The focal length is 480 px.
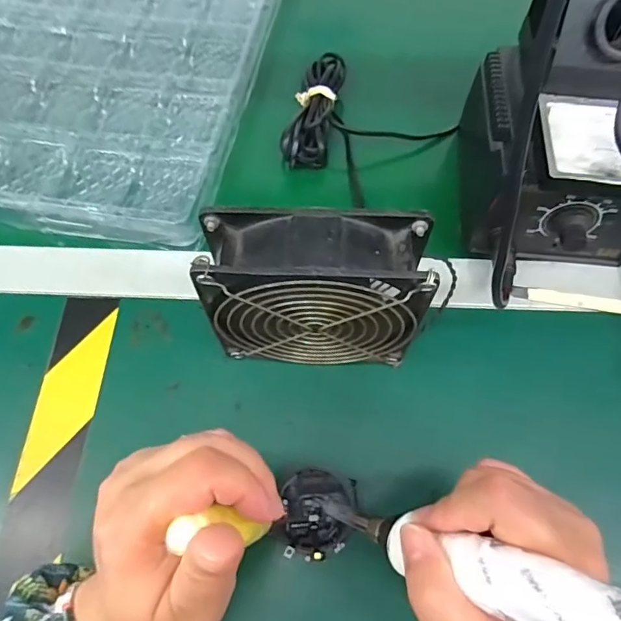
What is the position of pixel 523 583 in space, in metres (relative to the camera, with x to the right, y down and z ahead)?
(0.072, 0.092, 0.160)

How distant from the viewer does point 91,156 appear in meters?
0.406

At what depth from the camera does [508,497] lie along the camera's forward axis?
177 mm

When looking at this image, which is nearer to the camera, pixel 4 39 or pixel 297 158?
pixel 297 158

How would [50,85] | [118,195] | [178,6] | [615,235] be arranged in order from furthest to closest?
[178,6] → [50,85] → [118,195] → [615,235]

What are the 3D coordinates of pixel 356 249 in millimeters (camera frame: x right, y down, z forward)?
(22, -30, 234)

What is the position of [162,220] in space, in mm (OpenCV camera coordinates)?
(-116, -70, 371)

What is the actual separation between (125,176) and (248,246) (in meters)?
0.204

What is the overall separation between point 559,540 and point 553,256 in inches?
9.38

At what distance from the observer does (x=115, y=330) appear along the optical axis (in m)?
0.341

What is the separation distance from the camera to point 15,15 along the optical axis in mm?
481

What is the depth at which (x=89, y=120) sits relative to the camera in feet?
1.395

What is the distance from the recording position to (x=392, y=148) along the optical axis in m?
0.426

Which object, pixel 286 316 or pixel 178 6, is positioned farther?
pixel 178 6

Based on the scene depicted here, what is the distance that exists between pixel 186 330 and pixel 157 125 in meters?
0.192

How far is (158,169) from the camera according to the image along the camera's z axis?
0.392 metres

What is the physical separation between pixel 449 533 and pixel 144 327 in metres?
0.244

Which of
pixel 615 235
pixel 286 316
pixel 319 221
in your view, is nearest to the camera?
pixel 319 221

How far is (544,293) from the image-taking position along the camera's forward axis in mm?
350

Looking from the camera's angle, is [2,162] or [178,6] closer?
[2,162]

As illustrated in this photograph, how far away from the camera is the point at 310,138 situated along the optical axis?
16.07 inches

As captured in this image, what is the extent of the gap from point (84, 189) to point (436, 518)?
357 mm

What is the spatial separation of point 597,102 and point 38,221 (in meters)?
0.408
